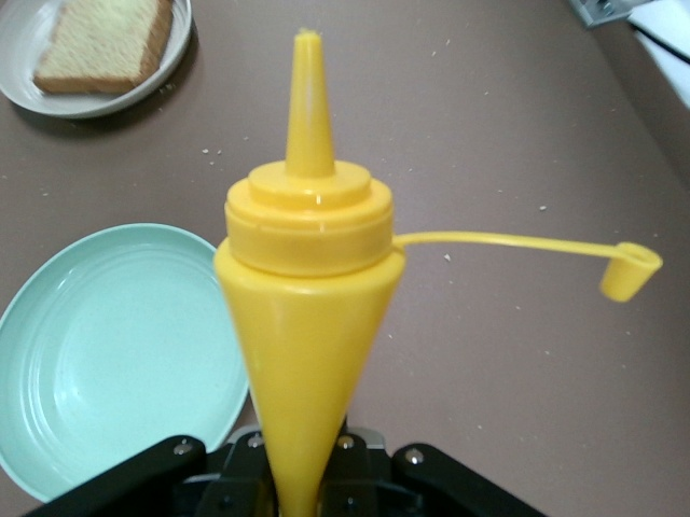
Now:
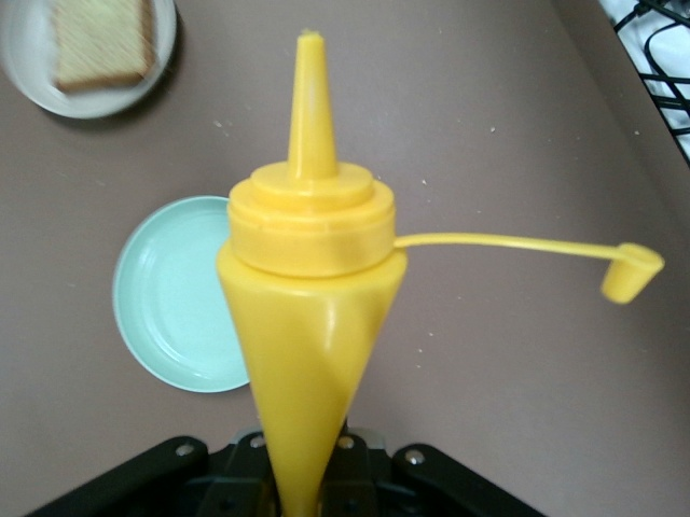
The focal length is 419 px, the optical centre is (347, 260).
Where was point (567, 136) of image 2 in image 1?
[637, 231]
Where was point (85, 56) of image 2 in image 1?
[77, 55]
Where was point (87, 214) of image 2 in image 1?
[14, 226]
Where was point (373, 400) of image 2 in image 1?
out of view
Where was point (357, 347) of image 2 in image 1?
moved
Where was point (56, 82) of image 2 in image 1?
[35, 75]
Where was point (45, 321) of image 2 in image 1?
out of view
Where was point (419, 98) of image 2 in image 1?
[453, 159]
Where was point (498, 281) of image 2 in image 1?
[536, 411]
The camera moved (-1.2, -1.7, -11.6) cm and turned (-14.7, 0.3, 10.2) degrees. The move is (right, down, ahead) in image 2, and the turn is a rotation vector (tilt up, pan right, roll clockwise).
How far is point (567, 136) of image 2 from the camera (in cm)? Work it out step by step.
In image 1: (637, 231)
Lens distortion: small
Without the rotation = (637, 231) rotated by (14.7, -0.3, -10.2) degrees = (634, 64)
Disparity in y = 64 - 136 = -72 px
Pixels from centre = 64 - 260 = -196 px
Depth = (focal length · move down - pixels from centre · move ahead) / disparity = (419 · (-1.7) - (-196) · (-11.6)) / (-72) = (-712.3 - 2273.6) / (-72) = -2985.9 / (-72) = 41.5 cm
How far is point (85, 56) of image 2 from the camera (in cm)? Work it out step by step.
In image 1: (77, 55)
Lens distortion: small
Without the rotation = (77, 55) rotated by (14.7, -0.3, -10.2) degrees = (-19, -36)
Disparity in x = -19 - 85 = -104 px
Pixels from centre = -19 - 347 = -366 px
Depth = (focal length · move right - pixels from centre · move ahead) / disparity = (419 · (-1.2) - (-366) · (-11.6)) / (-104) = (-502.8 - 4245.6) / (-104) = -4748.4 / (-104) = 45.7 cm
